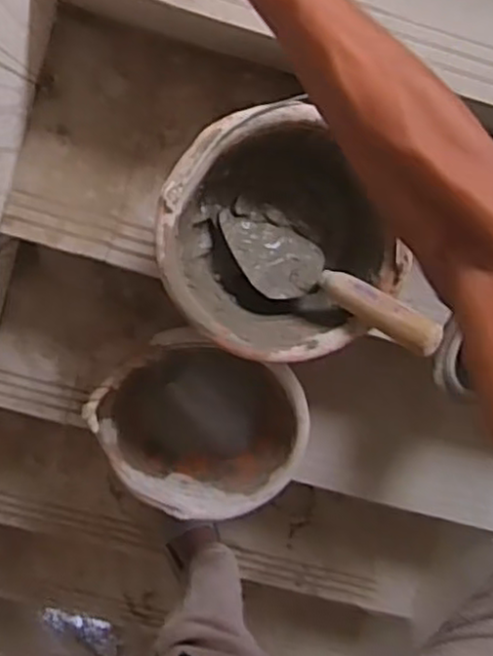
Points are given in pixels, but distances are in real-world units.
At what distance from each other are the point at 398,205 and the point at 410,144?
0.130 ft

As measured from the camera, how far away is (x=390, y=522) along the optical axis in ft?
4.274

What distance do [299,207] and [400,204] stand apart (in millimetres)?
415

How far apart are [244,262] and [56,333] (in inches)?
15.18

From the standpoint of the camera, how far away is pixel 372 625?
154.0 centimetres

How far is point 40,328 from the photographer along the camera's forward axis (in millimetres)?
1012

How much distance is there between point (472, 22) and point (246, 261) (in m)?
0.331

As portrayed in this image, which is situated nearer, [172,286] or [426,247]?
[426,247]

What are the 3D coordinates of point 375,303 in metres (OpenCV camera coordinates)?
(0.123, -0.025, 0.682)

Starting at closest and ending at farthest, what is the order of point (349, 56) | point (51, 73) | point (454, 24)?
point (349, 56) < point (454, 24) < point (51, 73)

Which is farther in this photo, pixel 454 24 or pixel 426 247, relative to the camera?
pixel 454 24

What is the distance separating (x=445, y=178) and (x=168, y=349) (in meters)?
0.558

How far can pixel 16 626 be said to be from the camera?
65.20 inches

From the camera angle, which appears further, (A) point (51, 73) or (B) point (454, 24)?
(A) point (51, 73)

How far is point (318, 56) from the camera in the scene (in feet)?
1.176

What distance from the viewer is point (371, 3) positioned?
2.149 ft

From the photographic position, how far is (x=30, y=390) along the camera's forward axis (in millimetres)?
1024

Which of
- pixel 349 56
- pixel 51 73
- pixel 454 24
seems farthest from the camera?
pixel 51 73

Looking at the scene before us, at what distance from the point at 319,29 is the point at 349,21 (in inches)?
0.64

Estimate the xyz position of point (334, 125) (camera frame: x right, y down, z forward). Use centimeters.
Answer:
(4.9, -11.3, 38.1)

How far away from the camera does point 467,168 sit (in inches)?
13.48

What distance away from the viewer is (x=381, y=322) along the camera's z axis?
0.679 metres

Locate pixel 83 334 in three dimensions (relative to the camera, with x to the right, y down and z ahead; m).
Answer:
(-0.238, 0.009, 1.019)
